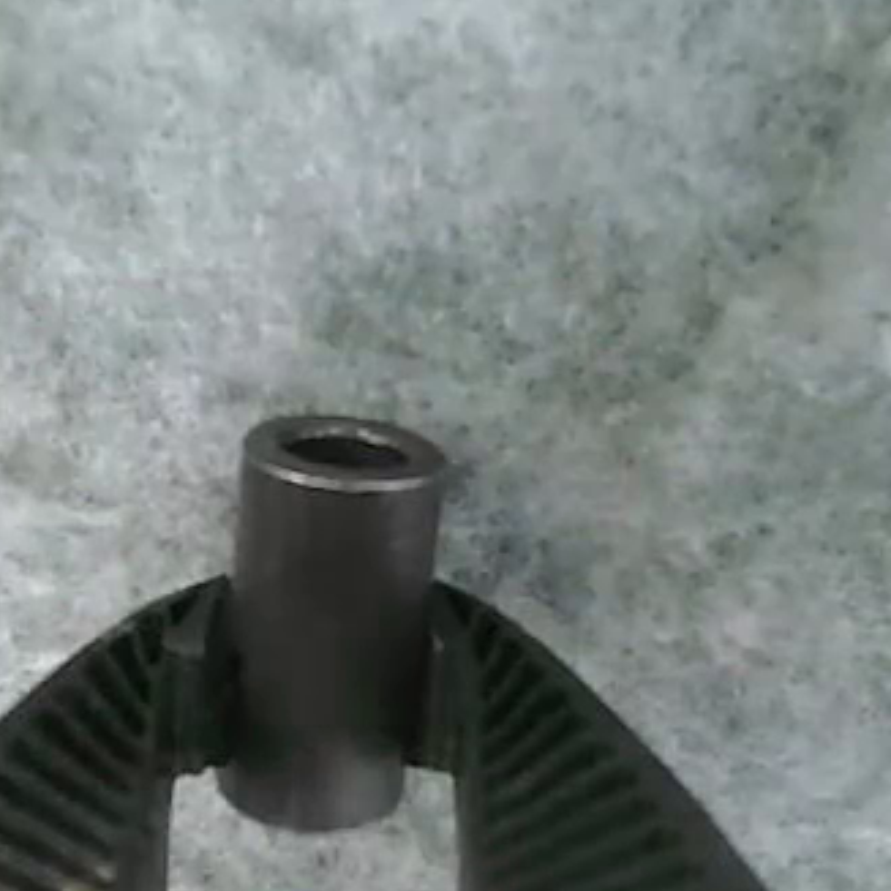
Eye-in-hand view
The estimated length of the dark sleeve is 3.9cm.
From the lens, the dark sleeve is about 10.7cm away.
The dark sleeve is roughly 1.8cm across.
